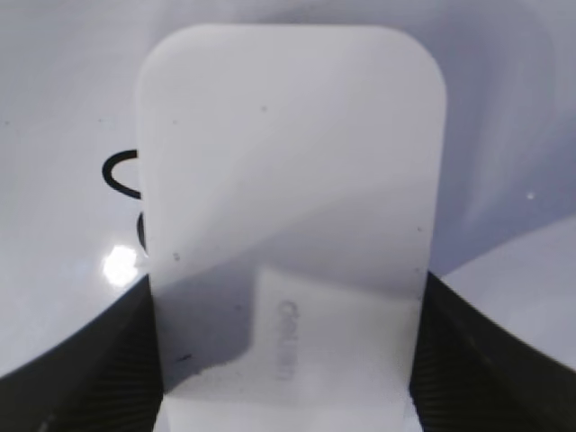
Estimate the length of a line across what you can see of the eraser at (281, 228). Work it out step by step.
Physical span ≈ 6.2 cm
Endpoints: (145, 228), (432, 228)
Span in pixels = 432 - 145 = 287 px
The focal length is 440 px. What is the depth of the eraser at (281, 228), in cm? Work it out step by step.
Distance = focal length * physical span / span in pixels = 440 * 6.2 / 287 = 9.5 cm
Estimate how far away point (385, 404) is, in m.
0.111
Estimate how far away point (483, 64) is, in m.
0.109
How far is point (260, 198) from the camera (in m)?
0.094
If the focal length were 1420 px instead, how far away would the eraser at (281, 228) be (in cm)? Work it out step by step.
Distance = focal length * physical span / span in pixels = 1420 * 6.2 / 287 = 30.7 cm
